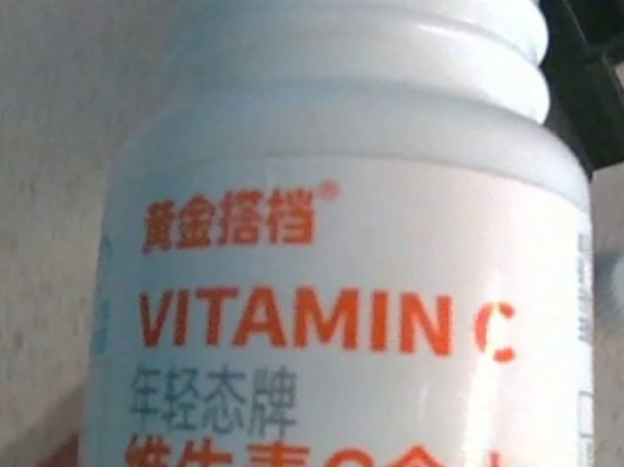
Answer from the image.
[request] Not the pixel distance, the real one: how far is the spot at pixel (388, 269) from the spot at pixel (603, 187)? Report lengths in inches.
[reply] 14.5 inches.
[request] how far away is the spot at pixel (388, 269) from the camera in this shot
Report lengths in inches.
[reply] 2.2 inches.
[request] How far are the spot at pixel (149, 9) and the spot at pixel (405, 22) from each other? Report lengths in inches.
[reply] 12.7 inches.
[request] which one is more distant the spot at pixel (149, 9) or the spot at pixel (244, 49)
[reply] The spot at pixel (149, 9).
[request] Which one's nearer, the spot at pixel (603, 187) or the spot at pixel (572, 233)?
[reply] The spot at pixel (572, 233).
